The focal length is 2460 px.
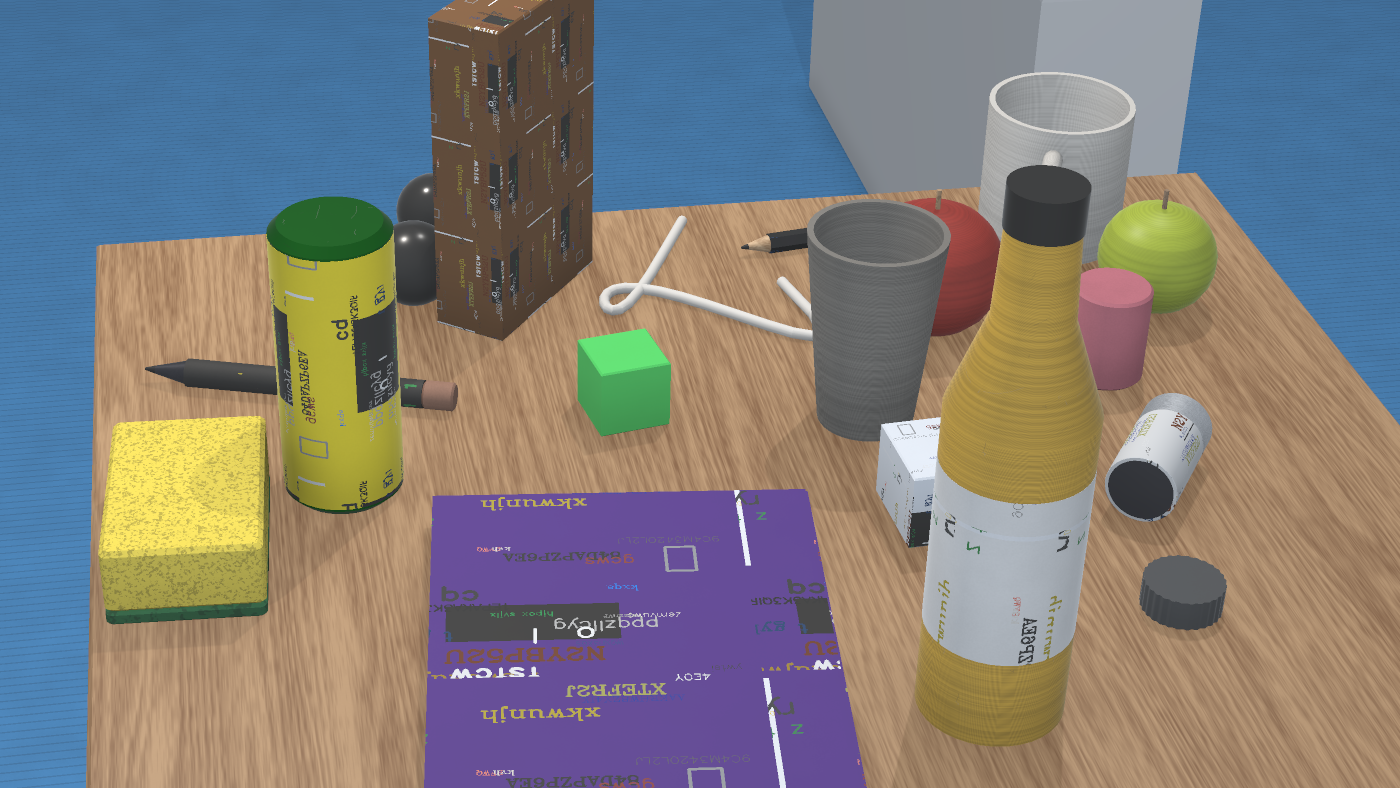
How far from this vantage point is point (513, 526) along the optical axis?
3.468 feet

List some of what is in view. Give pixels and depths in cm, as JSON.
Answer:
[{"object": "battery", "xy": [1158, 457], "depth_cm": 108.3}, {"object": "can", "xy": [336, 353], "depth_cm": 103.6}]

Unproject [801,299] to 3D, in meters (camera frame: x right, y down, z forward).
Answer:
(0.051, -0.048, 1.248)

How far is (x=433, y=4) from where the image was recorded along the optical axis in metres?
3.377

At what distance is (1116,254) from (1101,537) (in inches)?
7.90

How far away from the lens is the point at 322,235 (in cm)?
102.1

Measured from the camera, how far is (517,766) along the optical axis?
924 millimetres

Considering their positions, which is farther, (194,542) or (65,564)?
(65,564)

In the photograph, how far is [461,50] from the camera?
1.141m

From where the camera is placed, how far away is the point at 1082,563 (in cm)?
93.8

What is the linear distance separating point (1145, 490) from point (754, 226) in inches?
12.55

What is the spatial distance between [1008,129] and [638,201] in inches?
64.81

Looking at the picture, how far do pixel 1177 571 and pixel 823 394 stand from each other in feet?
0.632

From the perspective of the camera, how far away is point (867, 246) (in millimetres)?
1148

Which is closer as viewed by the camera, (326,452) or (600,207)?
(326,452)

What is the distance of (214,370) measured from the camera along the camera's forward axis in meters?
1.160

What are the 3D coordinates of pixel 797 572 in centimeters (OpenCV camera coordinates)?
(4.1, 7.5, 103.5)

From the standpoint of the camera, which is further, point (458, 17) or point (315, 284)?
point (458, 17)
